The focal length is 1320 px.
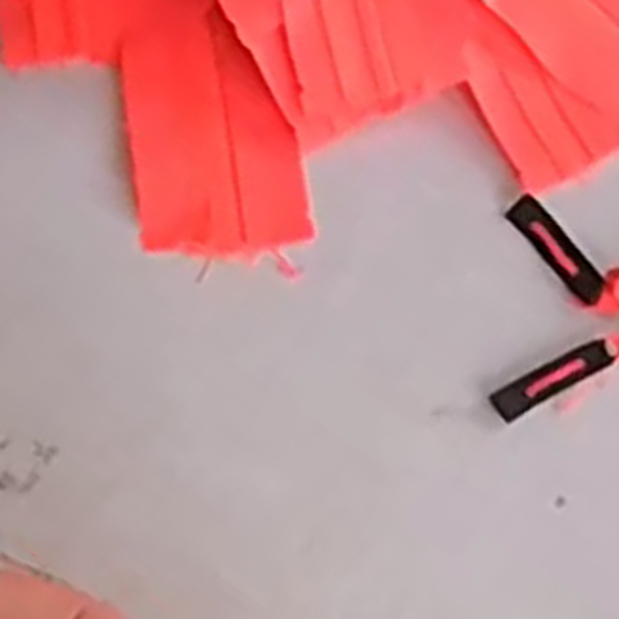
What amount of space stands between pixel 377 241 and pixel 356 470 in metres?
0.088

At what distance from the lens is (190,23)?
0.527 metres

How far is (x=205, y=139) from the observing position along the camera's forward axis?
50.6cm

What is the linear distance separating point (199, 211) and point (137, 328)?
0.051 m

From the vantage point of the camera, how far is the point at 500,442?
0.468 m

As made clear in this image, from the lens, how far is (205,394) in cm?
47.3

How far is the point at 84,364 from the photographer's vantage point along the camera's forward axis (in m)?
0.473

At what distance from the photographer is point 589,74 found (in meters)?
0.522

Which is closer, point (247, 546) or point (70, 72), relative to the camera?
point (247, 546)

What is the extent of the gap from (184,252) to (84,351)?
0.052m

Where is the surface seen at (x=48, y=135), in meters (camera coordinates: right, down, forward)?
(-0.101, -0.067, 0.510)

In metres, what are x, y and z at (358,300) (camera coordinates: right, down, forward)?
(0.018, -0.003, 0.489)

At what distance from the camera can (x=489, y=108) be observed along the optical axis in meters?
0.512

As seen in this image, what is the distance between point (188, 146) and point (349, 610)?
0.603ft

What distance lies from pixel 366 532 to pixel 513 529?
51mm

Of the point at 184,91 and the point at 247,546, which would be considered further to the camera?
the point at 184,91

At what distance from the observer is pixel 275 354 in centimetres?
48.1

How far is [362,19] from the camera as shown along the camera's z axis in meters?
0.503

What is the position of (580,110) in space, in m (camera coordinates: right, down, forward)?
(0.102, -0.075, 0.517)

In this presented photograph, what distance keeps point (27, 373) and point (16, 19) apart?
0.149m
